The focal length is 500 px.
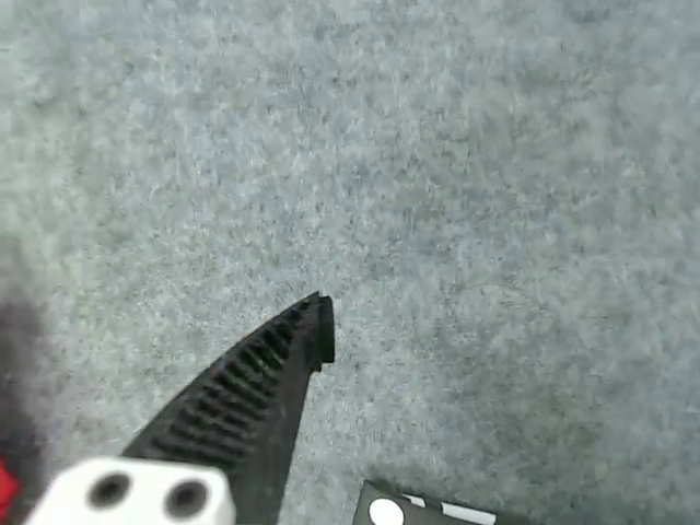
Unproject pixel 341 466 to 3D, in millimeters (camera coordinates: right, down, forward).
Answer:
(-1, 77, 181)

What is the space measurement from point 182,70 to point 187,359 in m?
0.106

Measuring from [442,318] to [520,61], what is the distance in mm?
98

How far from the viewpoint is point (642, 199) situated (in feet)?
0.588

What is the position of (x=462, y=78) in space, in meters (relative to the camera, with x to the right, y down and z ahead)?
(0.043, -0.065, 0.181)

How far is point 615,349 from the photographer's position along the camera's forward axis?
18.0cm

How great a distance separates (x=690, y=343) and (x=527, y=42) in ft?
0.407

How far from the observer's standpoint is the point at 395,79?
0.182 m

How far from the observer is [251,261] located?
0.597ft

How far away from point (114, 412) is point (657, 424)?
19.8cm

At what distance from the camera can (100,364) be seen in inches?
7.19

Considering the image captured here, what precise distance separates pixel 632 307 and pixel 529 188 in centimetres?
5.6

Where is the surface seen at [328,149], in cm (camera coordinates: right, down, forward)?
(-0.6, -3.9, 18.2)

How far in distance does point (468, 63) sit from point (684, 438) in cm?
15.7

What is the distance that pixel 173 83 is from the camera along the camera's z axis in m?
0.182

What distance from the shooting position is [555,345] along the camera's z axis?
0.590 ft

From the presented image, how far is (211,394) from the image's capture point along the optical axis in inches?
3.81

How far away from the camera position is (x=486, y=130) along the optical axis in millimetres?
181
